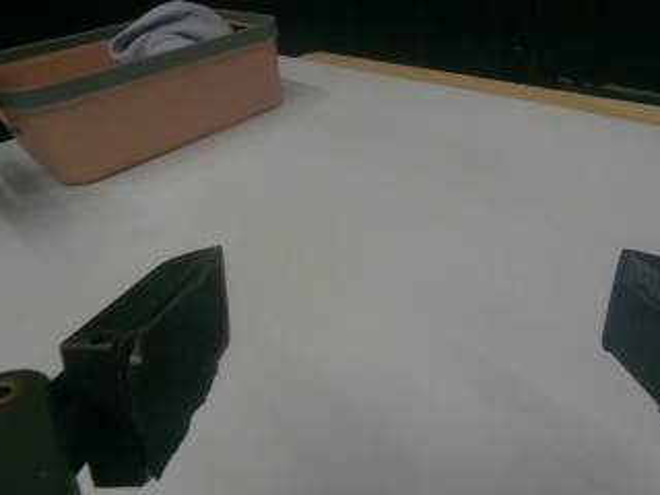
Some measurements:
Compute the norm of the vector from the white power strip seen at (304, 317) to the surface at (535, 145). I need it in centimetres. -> not in frame
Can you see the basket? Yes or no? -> yes
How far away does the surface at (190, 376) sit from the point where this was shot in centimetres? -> 8.0 cm
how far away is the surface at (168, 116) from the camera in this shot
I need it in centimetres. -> 43.6 cm
